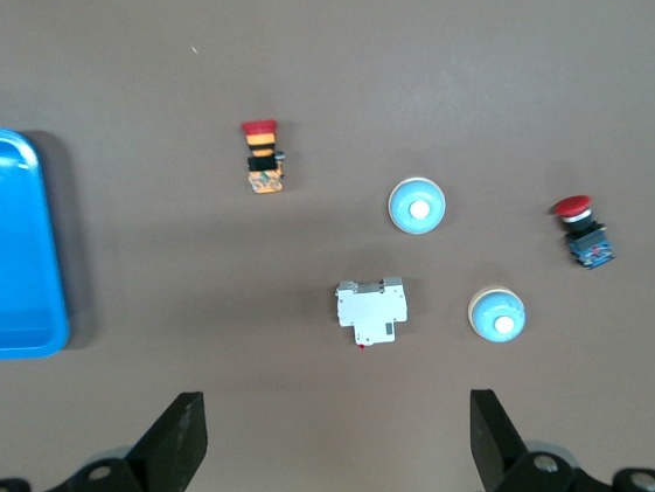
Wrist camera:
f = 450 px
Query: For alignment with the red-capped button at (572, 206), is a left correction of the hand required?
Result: No.
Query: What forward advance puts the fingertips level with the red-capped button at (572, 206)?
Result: 33.4 cm ahead.
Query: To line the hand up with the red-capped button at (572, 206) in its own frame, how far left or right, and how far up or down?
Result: It's 23.9 cm right and 5.2 cm up.
